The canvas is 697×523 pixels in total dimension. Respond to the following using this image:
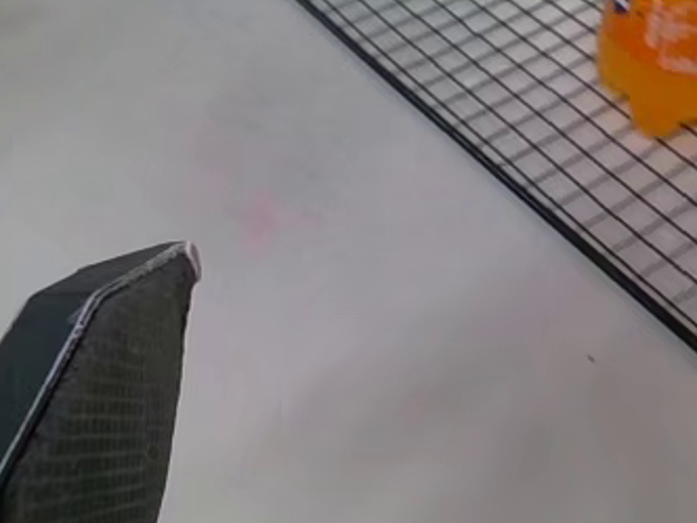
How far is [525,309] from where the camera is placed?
0.254 metres

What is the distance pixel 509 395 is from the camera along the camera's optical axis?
236 mm

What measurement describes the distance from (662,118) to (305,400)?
154 mm

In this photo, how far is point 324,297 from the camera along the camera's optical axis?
10.41 inches

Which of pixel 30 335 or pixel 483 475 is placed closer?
pixel 30 335

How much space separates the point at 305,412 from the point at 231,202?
0.088m

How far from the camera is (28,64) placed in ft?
1.160

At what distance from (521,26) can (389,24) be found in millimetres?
55

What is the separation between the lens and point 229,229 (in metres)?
0.286

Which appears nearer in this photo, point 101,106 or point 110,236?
point 110,236

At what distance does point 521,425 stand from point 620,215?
0.085 m

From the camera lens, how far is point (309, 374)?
9.73 inches

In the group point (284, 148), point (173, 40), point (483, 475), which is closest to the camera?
point (483, 475)

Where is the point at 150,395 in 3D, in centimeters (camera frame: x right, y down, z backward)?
(-2.0, 1.4, -8.7)

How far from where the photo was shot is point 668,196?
10.78 inches

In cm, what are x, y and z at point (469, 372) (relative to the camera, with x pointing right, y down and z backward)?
(3.5, 3.2, -24.2)

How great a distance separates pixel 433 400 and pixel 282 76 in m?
0.157

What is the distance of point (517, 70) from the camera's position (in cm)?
32.2

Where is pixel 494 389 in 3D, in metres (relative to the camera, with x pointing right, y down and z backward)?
(0.042, 0.037, -0.238)

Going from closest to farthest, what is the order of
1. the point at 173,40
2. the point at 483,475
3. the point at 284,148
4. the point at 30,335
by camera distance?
the point at 30,335 < the point at 483,475 < the point at 284,148 < the point at 173,40

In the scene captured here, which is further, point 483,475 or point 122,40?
point 122,40

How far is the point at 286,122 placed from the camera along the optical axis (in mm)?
317

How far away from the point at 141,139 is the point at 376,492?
0.168 meters
